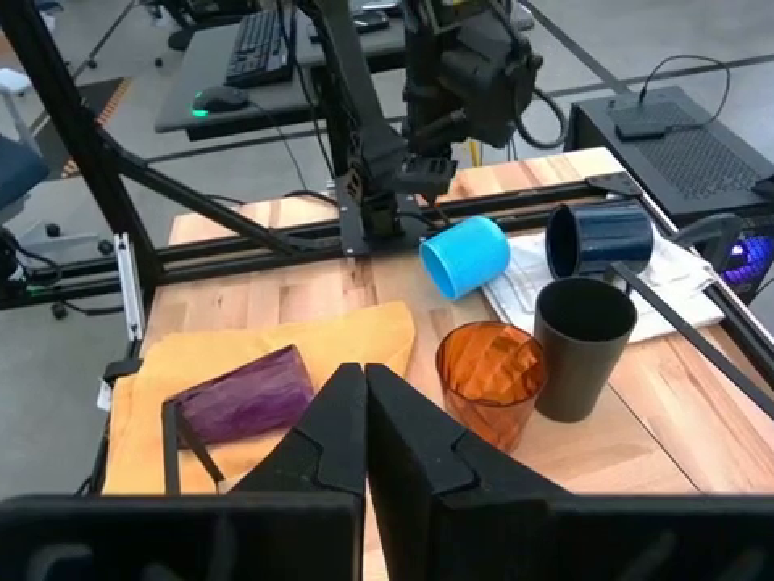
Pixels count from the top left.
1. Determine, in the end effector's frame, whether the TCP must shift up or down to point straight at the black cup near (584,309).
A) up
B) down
B
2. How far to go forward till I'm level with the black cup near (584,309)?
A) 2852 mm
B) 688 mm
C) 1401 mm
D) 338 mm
D
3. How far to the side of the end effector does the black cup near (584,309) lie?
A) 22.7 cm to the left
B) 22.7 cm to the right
B
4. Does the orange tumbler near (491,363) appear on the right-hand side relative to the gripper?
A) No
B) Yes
B
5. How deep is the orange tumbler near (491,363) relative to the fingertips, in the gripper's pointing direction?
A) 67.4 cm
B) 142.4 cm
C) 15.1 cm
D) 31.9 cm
D
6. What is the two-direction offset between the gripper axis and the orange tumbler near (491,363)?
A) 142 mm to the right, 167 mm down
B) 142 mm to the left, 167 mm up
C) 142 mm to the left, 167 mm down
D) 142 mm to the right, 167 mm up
A
